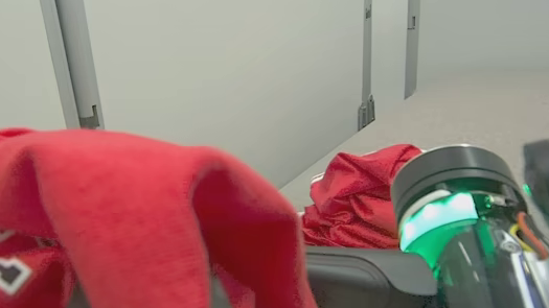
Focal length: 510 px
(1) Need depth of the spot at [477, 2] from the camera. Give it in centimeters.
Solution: 126.0 cm
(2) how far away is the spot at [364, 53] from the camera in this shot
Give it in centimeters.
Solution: 147.6 cm
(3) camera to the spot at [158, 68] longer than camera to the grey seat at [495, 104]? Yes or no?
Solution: no
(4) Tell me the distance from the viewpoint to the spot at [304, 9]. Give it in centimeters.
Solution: 117.2 cm
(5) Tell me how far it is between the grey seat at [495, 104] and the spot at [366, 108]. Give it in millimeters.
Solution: 502 mm
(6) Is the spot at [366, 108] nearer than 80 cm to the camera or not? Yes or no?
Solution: no
